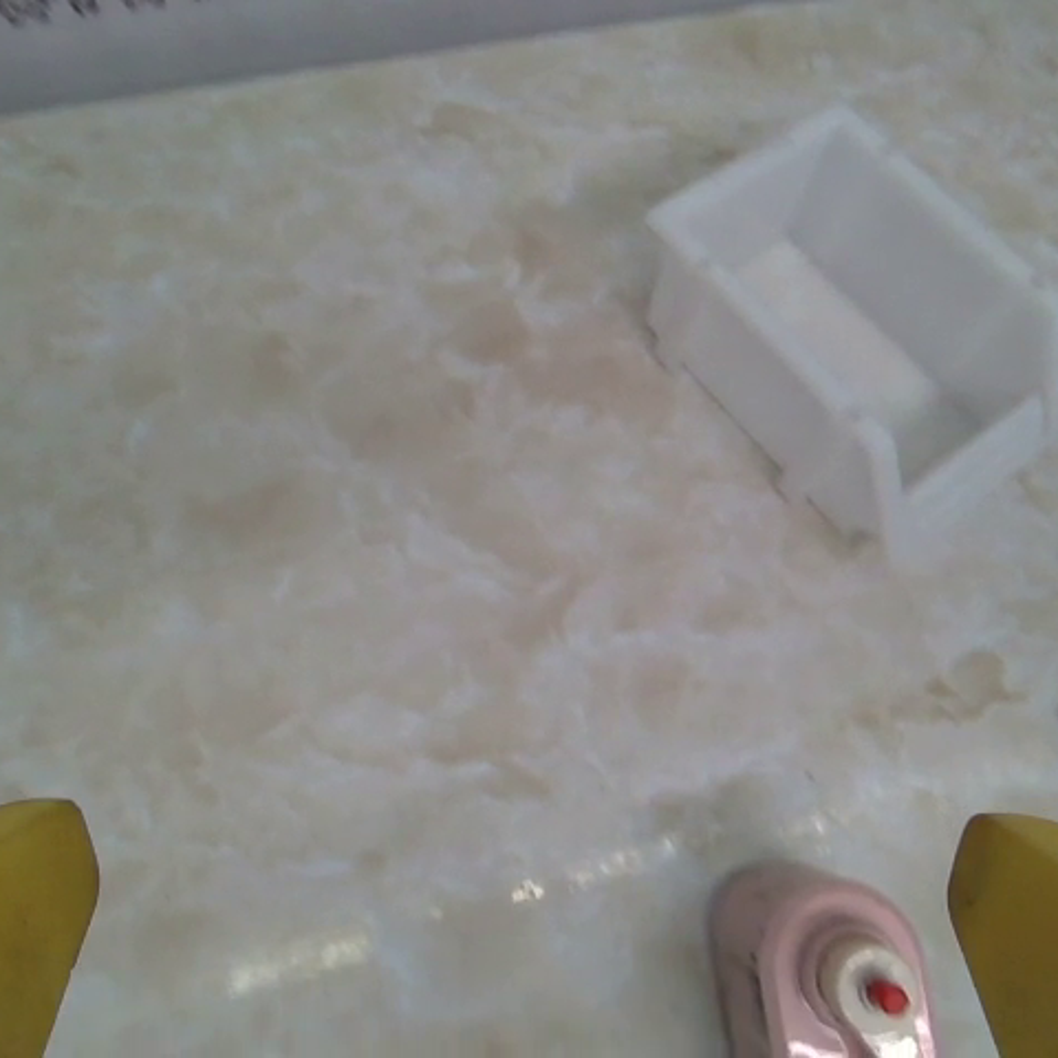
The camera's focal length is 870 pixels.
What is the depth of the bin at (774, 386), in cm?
38.9
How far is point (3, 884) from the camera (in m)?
0.078
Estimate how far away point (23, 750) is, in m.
0.355
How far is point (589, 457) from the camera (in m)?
0.416
